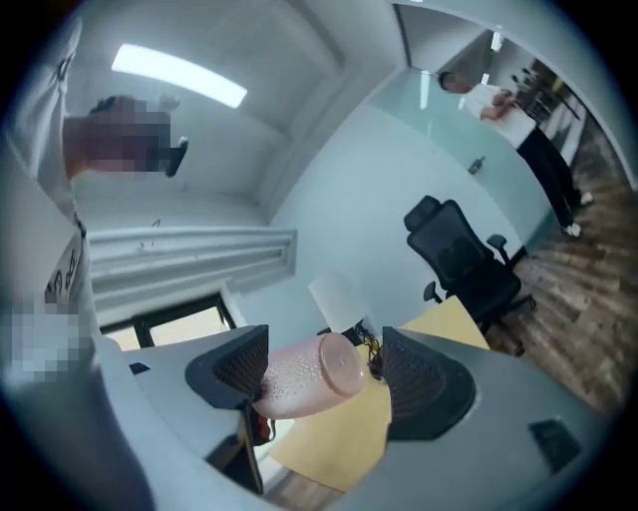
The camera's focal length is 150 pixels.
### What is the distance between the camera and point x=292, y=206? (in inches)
82.0 inches

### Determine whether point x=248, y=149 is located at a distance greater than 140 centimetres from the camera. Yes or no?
Yes

